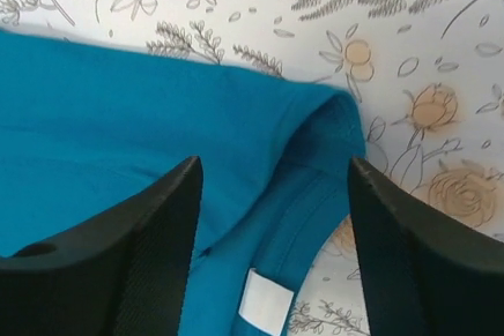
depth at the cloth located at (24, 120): 23.9cm
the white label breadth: 2.3cm
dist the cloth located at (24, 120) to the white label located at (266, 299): 15.6cm
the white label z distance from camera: 21.9cm
